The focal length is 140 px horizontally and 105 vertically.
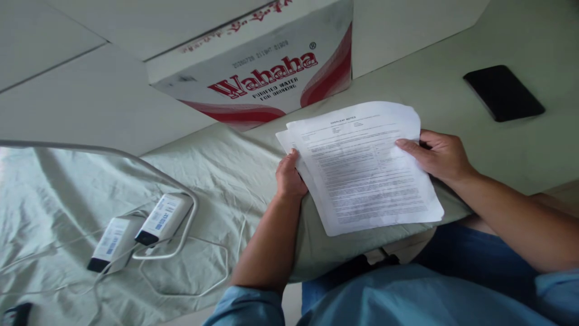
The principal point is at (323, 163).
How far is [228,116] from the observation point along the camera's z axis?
315mm

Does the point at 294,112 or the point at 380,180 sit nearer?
the point at 380,180

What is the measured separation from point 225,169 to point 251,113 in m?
0.199

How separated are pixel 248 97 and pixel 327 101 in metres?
0.189

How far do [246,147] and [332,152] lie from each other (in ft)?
0.811

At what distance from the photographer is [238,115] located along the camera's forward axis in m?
0.323

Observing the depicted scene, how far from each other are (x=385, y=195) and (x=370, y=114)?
19.2cm

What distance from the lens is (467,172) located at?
0.210 m

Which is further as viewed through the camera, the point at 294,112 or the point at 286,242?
the point at 294,112

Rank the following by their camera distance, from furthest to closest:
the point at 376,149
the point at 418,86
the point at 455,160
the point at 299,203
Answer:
the point at 418,86 → the point at 299,203 → the point at 376,149 → the point at 455,160

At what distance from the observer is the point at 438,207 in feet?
0.814

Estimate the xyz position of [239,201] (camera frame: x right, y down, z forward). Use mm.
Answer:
(-199, 121, 339)

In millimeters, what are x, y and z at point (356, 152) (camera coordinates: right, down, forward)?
(62, -27, 268)

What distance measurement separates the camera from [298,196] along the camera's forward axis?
0.924 ft

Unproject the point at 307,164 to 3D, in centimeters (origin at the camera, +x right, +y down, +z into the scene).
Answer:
(-3.0, 0.2, 28.3)

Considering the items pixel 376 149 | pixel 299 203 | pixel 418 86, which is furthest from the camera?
pixel 418 86

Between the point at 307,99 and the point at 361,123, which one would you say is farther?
the point at 307,99

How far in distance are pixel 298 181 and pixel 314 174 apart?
0.038m

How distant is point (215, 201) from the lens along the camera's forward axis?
34.4 centimetres

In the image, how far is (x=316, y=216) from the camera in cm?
29.7

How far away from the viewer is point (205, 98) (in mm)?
259

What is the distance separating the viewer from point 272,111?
35.2cm

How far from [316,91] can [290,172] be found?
0.265 m
